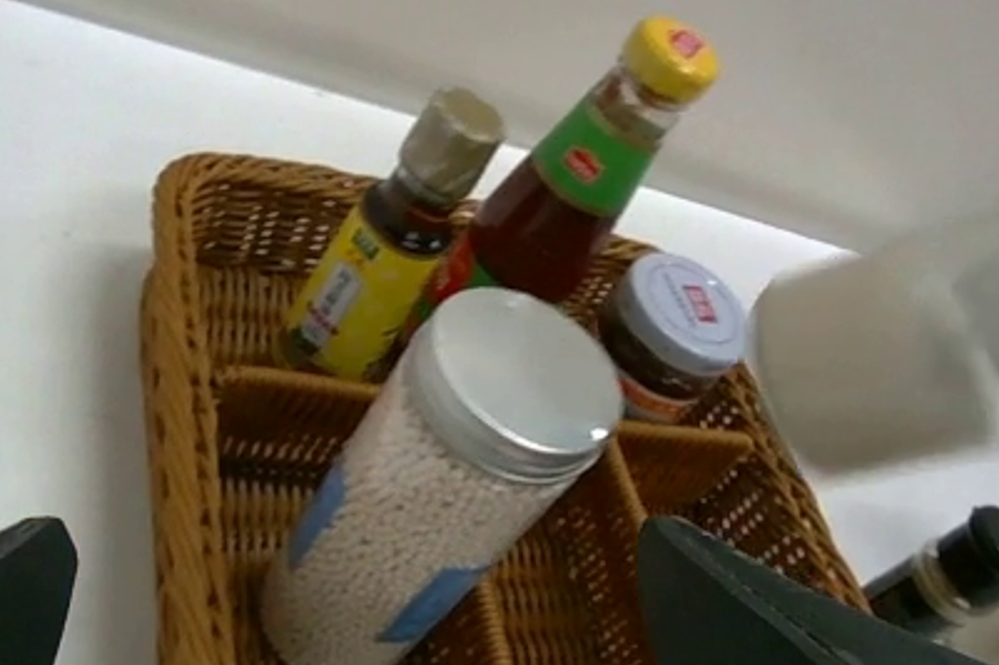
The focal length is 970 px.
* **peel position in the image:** not in frame
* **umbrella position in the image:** not visible
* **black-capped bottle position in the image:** (960, 569)
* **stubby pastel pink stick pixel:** not visible
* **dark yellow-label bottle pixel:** (389, 257)
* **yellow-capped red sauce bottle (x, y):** (586, 183)
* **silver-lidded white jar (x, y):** (437, 479)
